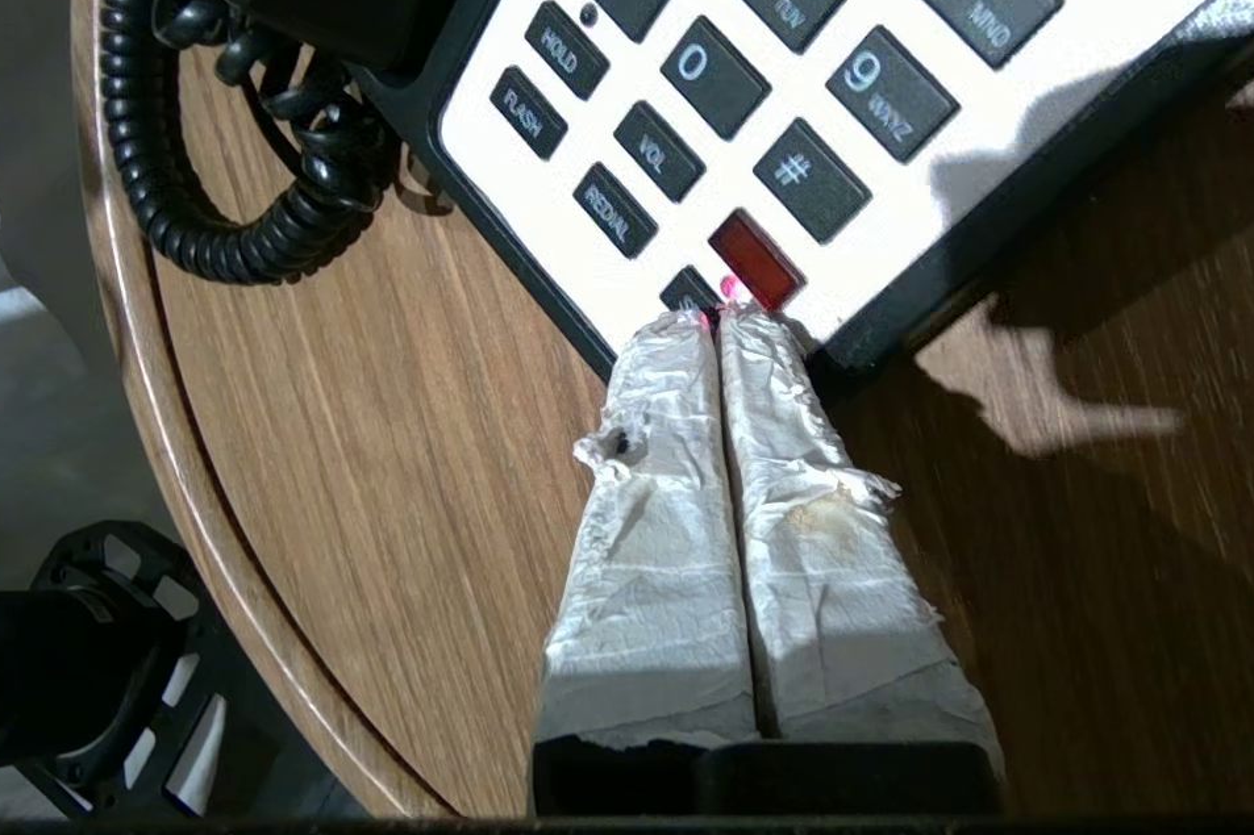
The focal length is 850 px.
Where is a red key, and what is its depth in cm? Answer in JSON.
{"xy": [758, 258], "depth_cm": 12.4}
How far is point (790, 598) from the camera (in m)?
0.080
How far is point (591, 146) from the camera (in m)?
0.135
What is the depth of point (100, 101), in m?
0.237
